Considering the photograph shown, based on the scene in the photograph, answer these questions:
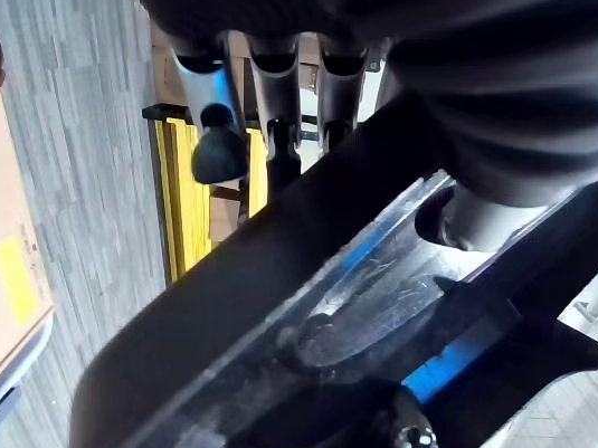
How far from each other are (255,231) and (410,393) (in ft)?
0.644

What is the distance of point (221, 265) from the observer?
100 millimetres

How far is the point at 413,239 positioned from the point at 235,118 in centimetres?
10.5

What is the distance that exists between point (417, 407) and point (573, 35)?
0.225 meters

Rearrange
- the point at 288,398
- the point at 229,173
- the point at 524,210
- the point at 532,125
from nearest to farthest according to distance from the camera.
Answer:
the point at 532,125 → the point at 524,210 → the point at 229,173 → the point at 288,398

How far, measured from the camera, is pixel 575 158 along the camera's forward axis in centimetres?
5.9

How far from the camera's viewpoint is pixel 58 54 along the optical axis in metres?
1.203

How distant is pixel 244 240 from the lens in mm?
94

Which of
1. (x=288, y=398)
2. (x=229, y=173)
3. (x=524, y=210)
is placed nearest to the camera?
(x=524, y=210)

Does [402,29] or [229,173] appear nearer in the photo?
[402,29]

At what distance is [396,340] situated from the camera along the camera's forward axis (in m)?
0.213

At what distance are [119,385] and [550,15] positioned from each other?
11.8 cm

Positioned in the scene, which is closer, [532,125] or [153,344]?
[532,125]

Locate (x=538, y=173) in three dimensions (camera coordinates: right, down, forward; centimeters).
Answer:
(4.4, -0.9, 6.3)

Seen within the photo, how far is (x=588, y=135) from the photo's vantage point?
0.180ft

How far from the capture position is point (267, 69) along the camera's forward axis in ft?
0.434

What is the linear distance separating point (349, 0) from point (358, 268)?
12.3cm

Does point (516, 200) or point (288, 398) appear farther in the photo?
point (288, 398)

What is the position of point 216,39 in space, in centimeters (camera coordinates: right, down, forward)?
(-2.1, -4.7, 9.0)

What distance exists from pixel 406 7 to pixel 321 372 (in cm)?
17.8

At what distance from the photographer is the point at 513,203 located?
0.075 metres

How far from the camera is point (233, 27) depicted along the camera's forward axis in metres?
0.080

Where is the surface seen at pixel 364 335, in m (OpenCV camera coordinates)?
(0.038, 0.063, 0.196)
